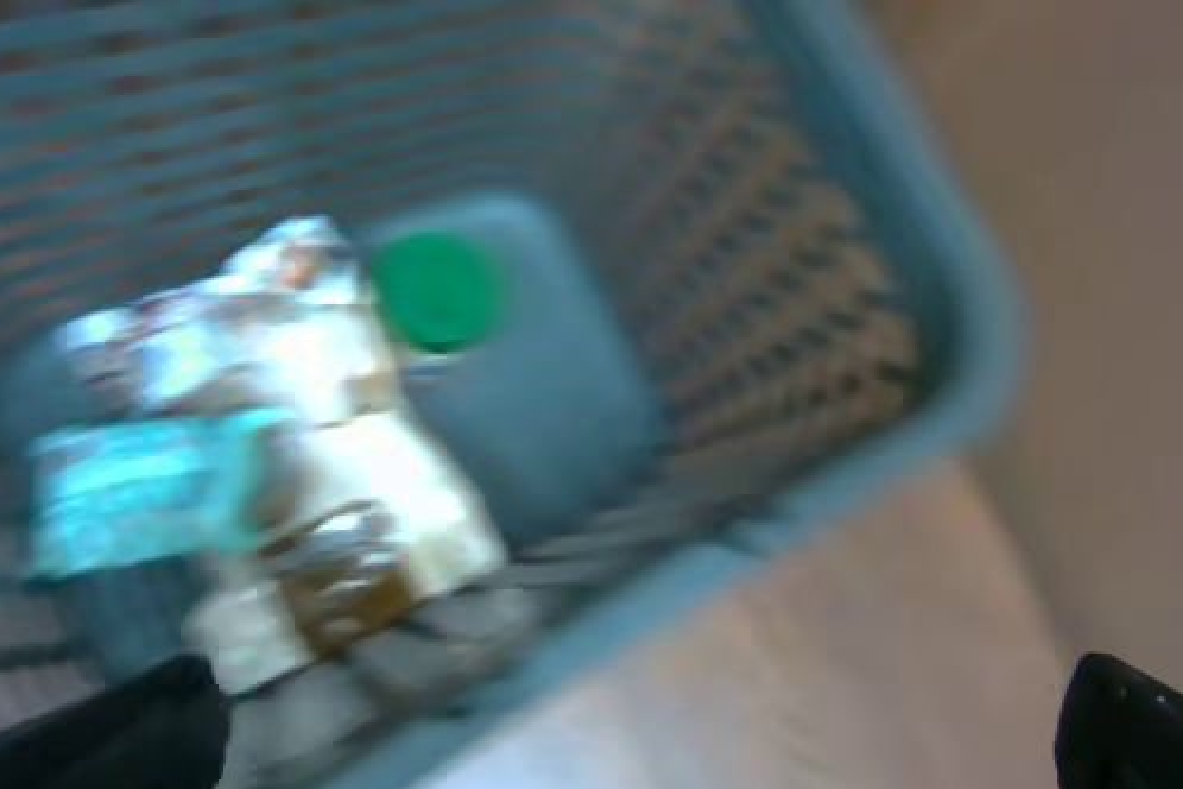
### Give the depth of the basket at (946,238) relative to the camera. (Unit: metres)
Roughly 0.318 metres.

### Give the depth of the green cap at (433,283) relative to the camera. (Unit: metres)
Roughly 0.418 metres.

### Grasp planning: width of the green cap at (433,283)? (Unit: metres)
Something like 0.068 metres.

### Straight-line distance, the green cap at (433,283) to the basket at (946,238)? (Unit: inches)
The distance is about 10.0 inches.

